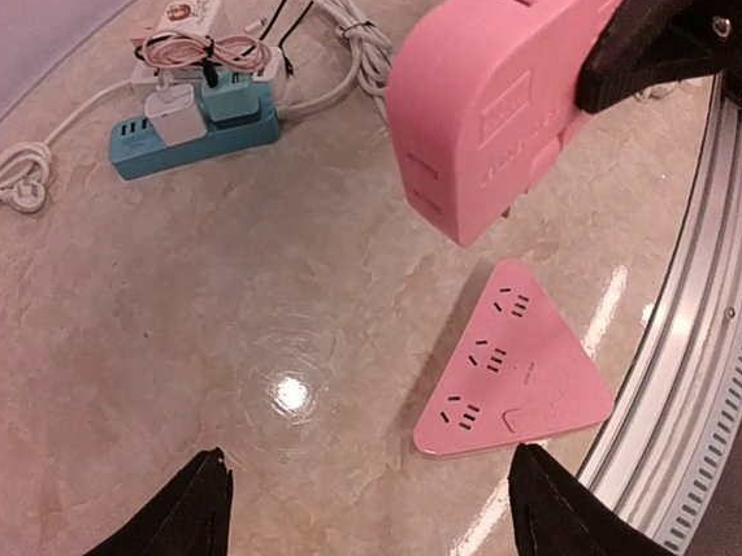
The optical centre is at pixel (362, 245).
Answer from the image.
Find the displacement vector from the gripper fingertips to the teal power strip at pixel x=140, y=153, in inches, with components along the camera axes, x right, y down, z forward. -7.7, -5.1, 10.7
